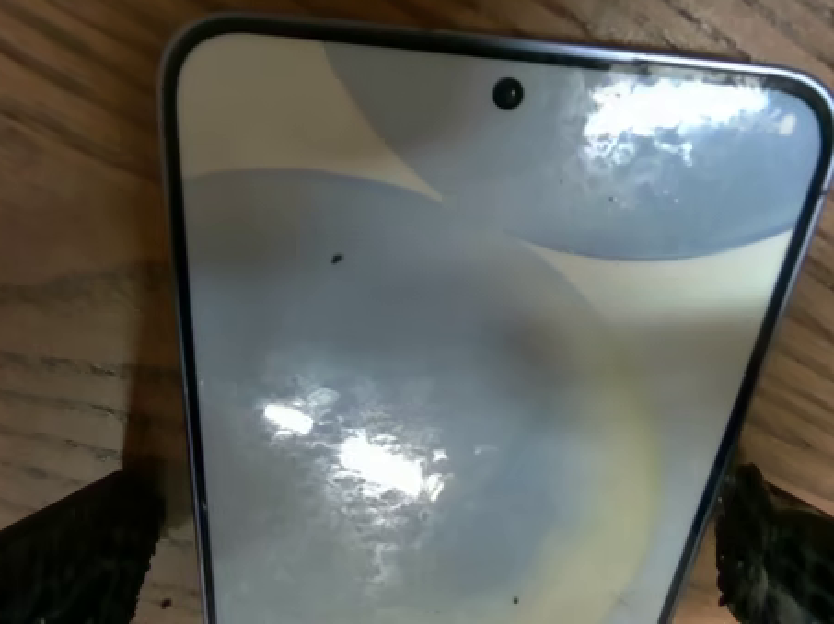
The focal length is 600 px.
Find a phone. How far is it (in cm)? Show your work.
Position in the image: (494, 218)
Edge pixels: (179, 319), (776, 319)
Span in the image = 776 - 179 = 597 px
Actual span ~ 7.4 cm
Distance from the camera = focal length * actual span / span in the image = 600 * 7.4 / 597 = 7.4 cm
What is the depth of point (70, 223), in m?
0.08
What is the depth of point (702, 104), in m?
0.06
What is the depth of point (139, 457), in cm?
9.3
